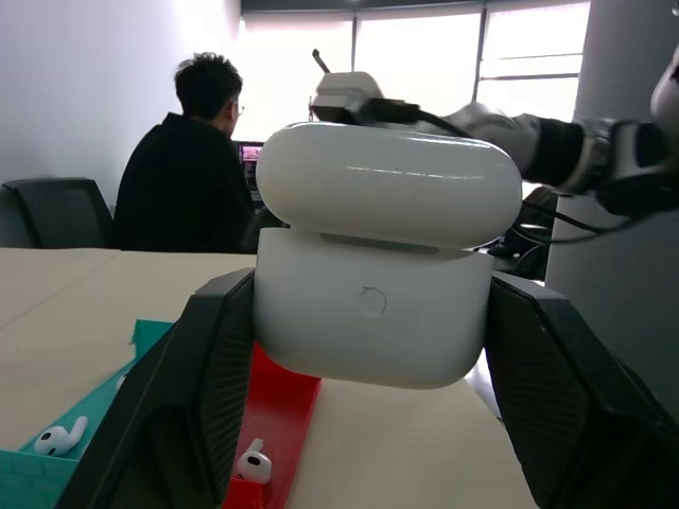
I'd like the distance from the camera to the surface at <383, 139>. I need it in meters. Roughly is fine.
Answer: Looks like 0.08 m.
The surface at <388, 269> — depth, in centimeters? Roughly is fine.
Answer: Estimated at 8 cm.
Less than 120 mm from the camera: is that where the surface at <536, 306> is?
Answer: Yes.
